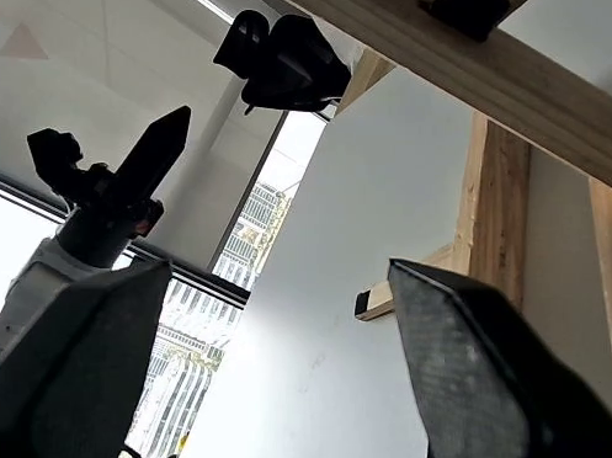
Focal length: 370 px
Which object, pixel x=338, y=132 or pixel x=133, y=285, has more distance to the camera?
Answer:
Pixel x=338, y=132 is the farther one.
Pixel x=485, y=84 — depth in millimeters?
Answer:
The depth is 159 millimeters.
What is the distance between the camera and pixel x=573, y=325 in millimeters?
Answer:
It's about 187 millimeters away.
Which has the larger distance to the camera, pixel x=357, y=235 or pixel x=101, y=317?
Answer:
Pixel x=357, y=235 is more distant.
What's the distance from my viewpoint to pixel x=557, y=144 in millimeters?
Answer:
I'd estimate 164 millimeters.
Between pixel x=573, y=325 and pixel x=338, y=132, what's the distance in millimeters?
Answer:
Straight line: 535 millimeters.
